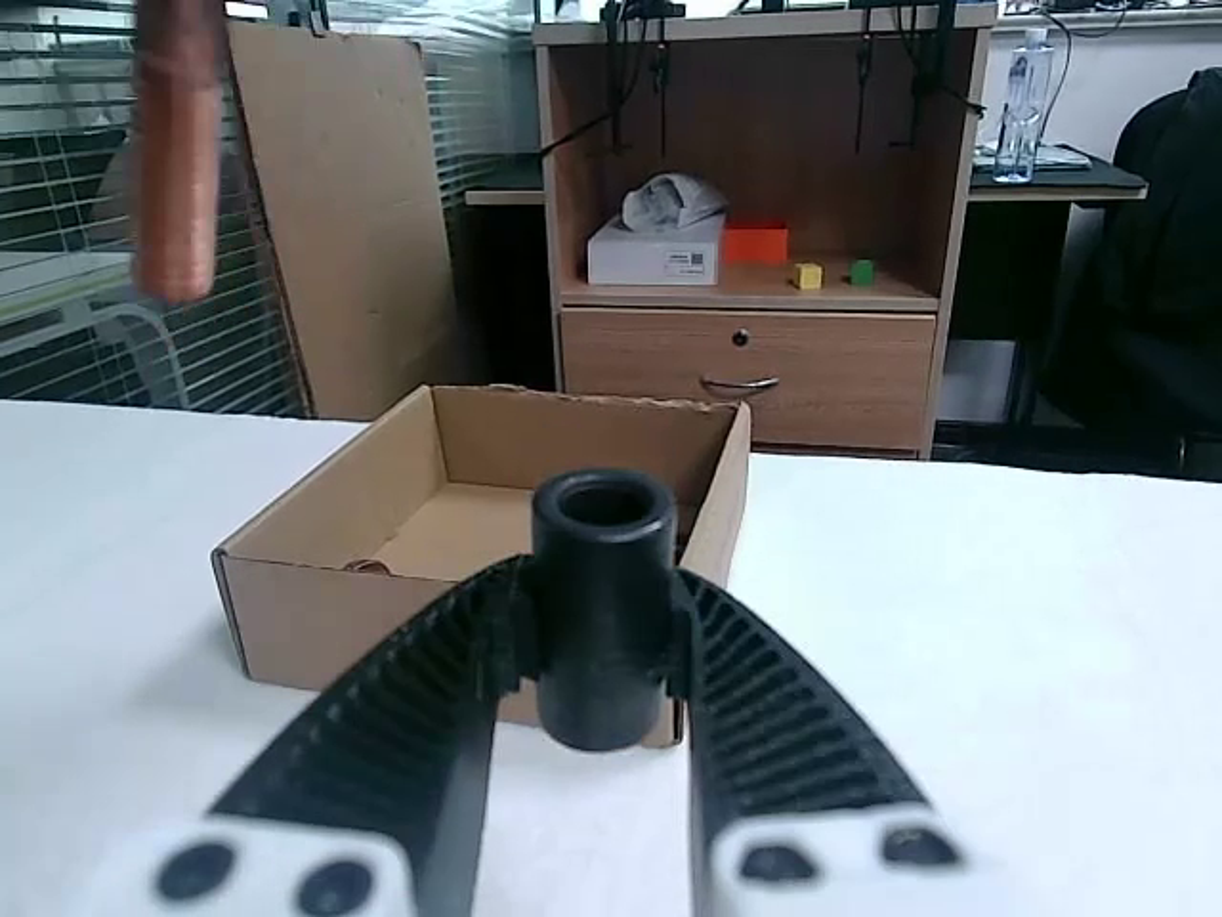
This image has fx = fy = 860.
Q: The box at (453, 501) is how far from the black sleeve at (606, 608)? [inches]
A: 12.2 in
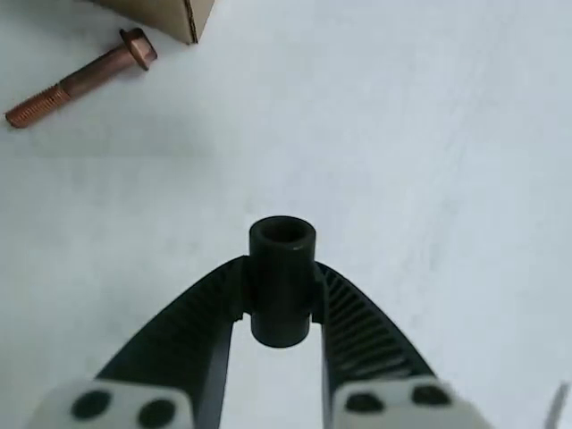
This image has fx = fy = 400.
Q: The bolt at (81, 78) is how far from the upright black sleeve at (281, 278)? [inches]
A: 5.8 in
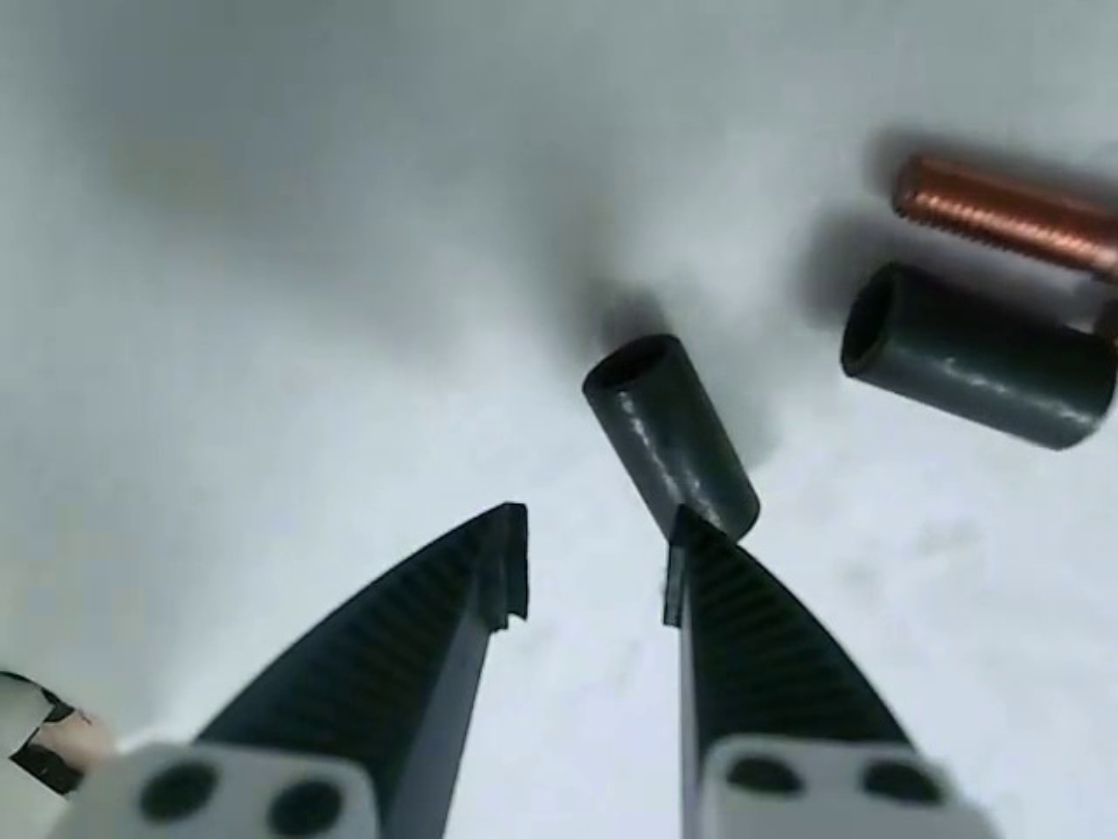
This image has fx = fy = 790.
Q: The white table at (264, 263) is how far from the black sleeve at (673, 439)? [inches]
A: 3.0 in
